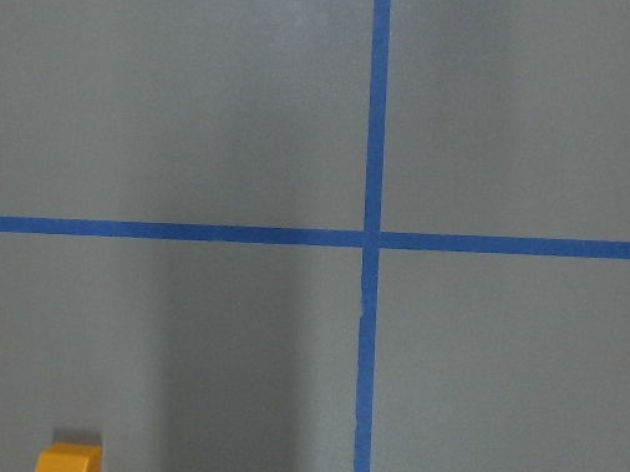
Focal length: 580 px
Operator: is the spot at pixel (x=339, y=407) closer than 80 cm to the camera
Reply YES or NO.
Robot: YES
Operator: depth from camera for the spot at pixel (x=499, y=118)
Roughly is fine.
Robot: around 34 cm
Operator: what is distance between the spot at pixel (x=314, y=252) and the spot at pixel (x=499, y=118)
Roughly is fine.
Robot: around 13 cm
Operator: the depth at the spot at pixel (x=131, y=421)? Roughly is fine.
Robot: around 36 cm
Operator: Along the viewing direction, how far away is the spot at pixel (x=314, y=252)? Roughly is fine.
Robot: around 35 cm
Operator: Work out how far the spot at pixel (x=384, y=355) is from the camera's viewpoint. Roughly is fine.
Robot: around 35 cm
